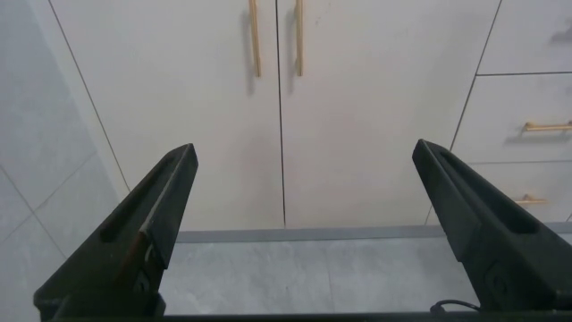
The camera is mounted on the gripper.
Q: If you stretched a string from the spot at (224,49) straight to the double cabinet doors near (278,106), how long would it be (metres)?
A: 0.148 metres
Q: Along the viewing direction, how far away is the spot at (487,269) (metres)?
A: 0.080 metres
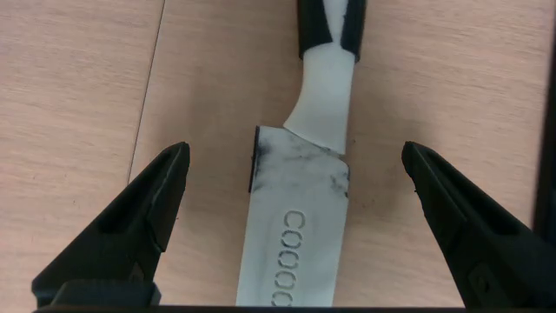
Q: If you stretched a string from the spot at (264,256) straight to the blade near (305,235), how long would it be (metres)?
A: 0.018 metres
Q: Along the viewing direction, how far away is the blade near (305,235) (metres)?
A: 0.110 metres
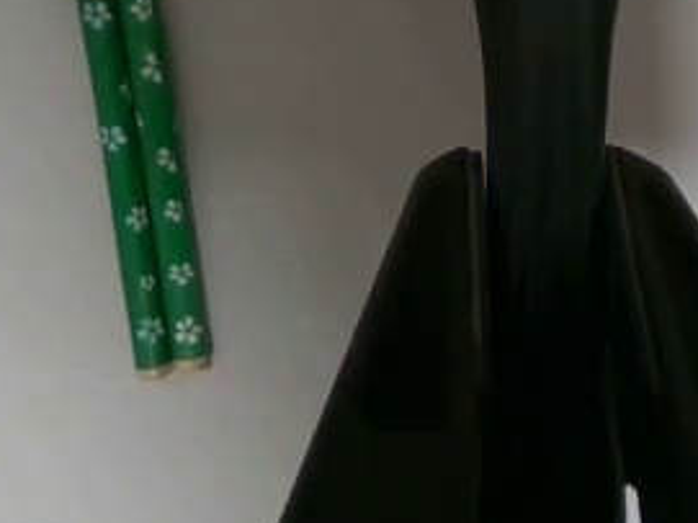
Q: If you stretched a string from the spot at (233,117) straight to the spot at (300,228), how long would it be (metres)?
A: 0.025 metres
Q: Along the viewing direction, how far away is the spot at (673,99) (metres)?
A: 0.148 metres
